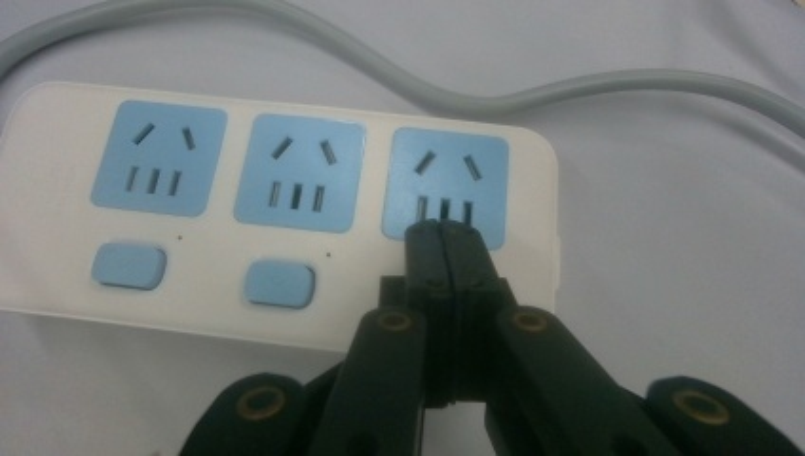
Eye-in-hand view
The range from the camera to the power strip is twelve centimetres.
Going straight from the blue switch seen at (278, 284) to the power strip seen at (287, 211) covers two centimetres.
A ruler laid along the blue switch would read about two centimetres.
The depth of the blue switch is eleven centimetres.
